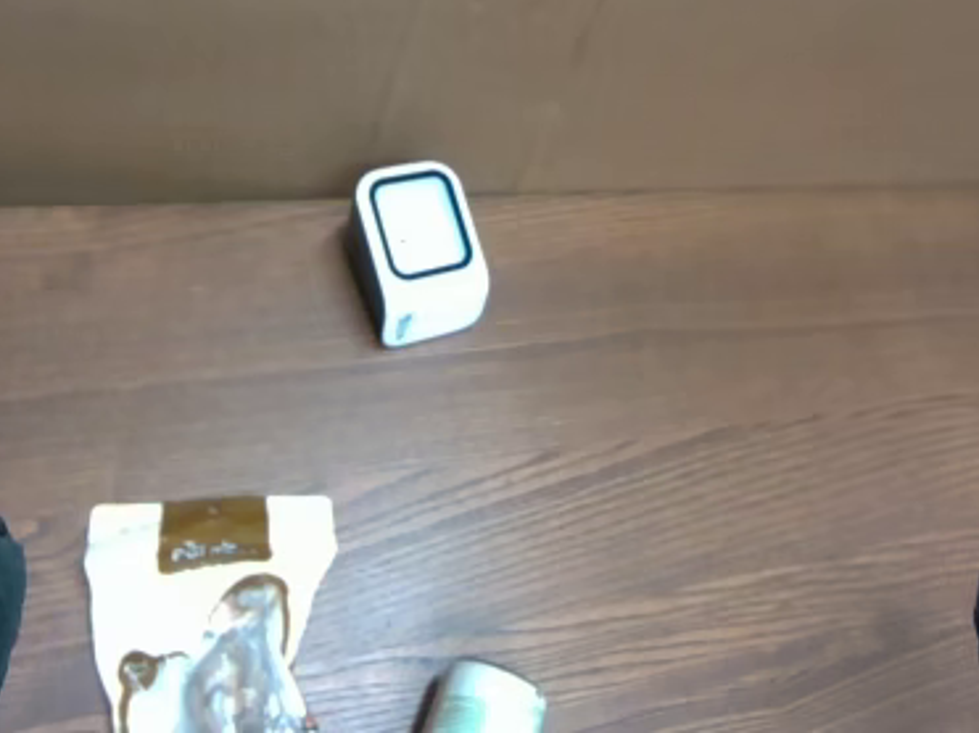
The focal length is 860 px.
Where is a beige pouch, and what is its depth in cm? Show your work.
Position in the image: (207, 565)
Edges: (93, 614), (310, 614)
Size in the image = 310 - 93 = 217 px
Actual size ≈ 13.2 cm
Depth = focal length × actual size / size in the image = 860 × 13.2 / 217 = 52.3 cm
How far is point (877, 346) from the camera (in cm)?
84.3
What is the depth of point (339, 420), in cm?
65.0
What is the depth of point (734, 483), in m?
0.711
